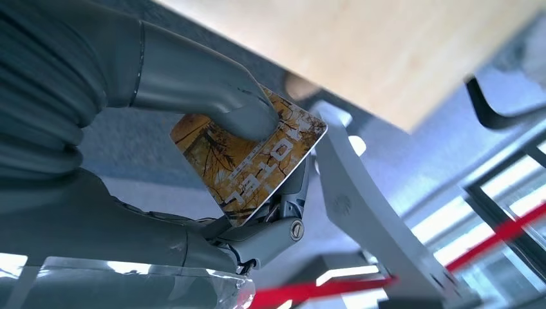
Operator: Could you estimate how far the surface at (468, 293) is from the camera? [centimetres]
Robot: 99.2 cm.
